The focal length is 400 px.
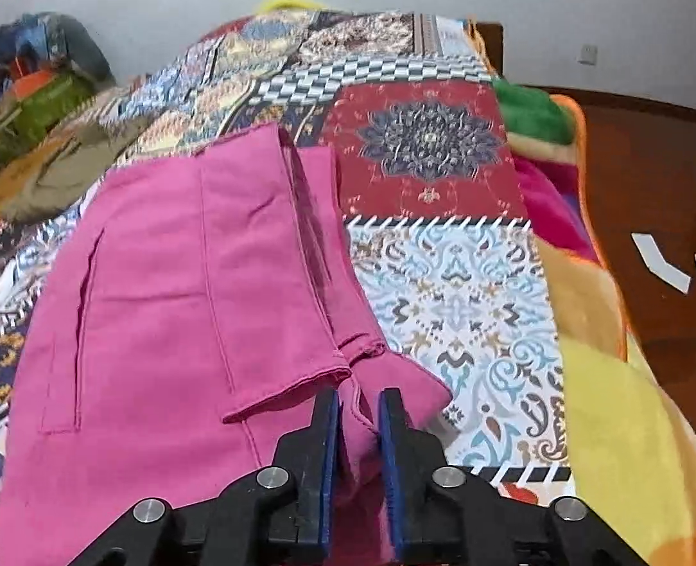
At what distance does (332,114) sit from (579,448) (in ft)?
1.04

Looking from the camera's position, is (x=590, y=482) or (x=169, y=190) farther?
(x=169, y=190)

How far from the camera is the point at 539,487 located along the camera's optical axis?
0.384 feet

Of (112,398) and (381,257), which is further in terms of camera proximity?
(381,257)

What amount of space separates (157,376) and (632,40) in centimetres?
201.9

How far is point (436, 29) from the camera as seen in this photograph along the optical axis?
0.50m

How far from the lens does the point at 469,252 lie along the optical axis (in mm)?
220

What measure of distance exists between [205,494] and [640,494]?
161mm

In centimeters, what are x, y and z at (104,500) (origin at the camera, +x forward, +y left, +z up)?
(8.7, 7.2, -6.2)

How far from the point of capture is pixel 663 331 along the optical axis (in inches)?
27.69

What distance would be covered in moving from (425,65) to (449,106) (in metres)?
0.09

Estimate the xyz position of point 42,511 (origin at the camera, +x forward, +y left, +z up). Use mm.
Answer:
(78, 93, -67)

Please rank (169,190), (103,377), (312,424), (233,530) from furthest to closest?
(169,190) → (103,377) → (312,424) → (233,530)

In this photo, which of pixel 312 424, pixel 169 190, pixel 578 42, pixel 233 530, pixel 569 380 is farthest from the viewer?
pixel 578 42

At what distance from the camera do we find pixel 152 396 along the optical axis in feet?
0.38

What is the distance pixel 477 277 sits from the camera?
0.20m

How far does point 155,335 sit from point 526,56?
69.68 inches

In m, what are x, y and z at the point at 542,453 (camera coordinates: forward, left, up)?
(0.128, -0.074, -0.064)

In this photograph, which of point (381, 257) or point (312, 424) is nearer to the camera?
point (312, 424)

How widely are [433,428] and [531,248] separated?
130mm

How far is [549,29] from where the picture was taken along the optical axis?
1238 mm

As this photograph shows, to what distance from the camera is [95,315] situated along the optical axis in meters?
0.13

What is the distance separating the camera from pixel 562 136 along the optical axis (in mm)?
327
